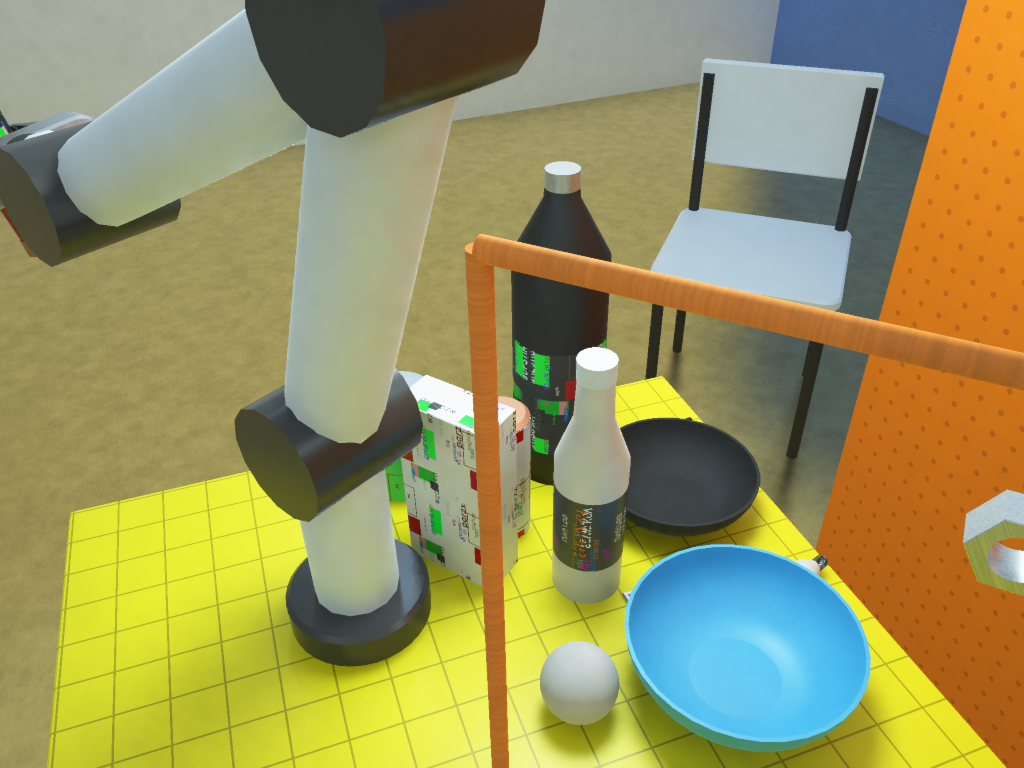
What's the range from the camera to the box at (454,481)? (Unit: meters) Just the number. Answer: 0.686
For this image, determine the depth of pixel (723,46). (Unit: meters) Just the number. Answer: 4.726
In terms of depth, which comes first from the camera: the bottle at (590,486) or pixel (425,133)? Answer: pixel (425,133)
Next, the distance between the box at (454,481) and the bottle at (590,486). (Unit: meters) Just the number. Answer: 0.113
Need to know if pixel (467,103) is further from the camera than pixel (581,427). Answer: Yes.
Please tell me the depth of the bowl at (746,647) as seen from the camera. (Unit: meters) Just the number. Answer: 0.682
